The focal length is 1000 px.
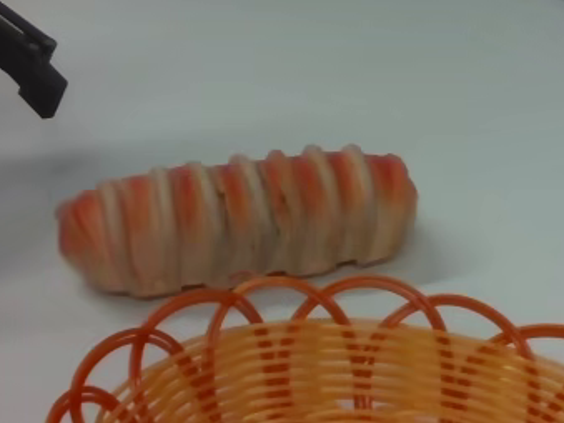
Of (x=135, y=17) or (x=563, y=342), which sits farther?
(x=135, y=17)

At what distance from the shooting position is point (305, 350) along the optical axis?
1.003 ft

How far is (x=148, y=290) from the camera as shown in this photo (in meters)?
0.384

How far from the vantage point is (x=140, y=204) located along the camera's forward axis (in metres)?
0.371

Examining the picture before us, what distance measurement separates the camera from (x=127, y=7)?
2.339ft

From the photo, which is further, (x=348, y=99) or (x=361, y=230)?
(x=348, y=99)

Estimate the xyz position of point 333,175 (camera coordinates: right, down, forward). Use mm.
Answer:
(20, -14, 402)

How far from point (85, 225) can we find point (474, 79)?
29.9 centimetres

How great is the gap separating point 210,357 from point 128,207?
9.0 cm

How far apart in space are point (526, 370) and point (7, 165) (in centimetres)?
29.0

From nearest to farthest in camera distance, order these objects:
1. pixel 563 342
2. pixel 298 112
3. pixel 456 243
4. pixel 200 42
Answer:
pixel 563 342 < pixel 456 243 < pixel 298 112 < pixel 200 42

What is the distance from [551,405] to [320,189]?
0.459ft

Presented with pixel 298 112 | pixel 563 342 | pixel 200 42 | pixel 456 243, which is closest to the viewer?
pixel 563 342

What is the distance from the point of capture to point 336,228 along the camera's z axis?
39.6 cm

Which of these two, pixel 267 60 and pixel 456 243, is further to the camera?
pixel 267 60

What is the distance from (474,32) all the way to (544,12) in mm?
73

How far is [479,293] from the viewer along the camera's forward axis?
390 millimetres

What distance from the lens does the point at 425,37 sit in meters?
0.655

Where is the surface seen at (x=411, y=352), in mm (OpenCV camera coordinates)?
(39, 43, 306)

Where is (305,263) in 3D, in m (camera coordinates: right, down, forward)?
(0.009, 0.021, 0.398)

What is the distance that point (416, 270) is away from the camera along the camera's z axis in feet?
1.336

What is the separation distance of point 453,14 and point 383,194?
333 mm

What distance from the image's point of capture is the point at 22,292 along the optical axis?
0.398 meters
